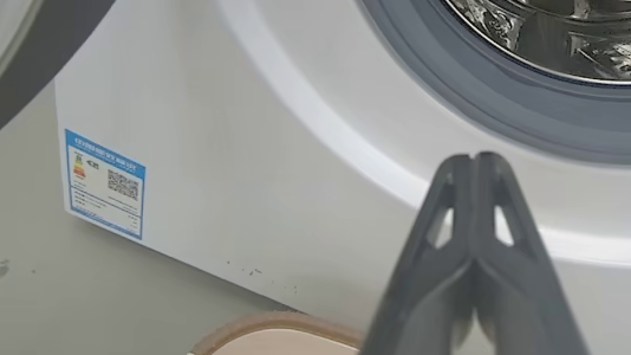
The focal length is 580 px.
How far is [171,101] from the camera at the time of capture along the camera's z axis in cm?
45.0

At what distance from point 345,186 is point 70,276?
295 mm

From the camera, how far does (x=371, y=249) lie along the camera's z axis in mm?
480

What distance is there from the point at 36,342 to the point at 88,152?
0.17 m

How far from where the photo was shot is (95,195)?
1.884ft

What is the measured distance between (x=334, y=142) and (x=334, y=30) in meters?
0.08

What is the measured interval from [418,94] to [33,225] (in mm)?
410

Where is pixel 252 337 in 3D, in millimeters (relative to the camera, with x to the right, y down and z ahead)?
(-41, 112, 445)

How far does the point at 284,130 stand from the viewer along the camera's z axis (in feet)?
1.40

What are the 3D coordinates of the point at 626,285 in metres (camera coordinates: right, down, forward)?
(0.227, 0.084, 0.399)

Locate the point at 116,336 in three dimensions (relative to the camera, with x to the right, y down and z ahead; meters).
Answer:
(-0.164, 0.136, 0.576)

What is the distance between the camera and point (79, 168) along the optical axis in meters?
0.55

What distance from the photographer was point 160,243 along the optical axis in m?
0.59

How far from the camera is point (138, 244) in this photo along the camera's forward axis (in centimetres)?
60.5

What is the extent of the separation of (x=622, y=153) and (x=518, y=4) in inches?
15.83

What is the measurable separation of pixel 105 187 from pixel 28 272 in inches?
4.41

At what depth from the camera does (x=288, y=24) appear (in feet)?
1.28

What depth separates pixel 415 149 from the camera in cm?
41.8
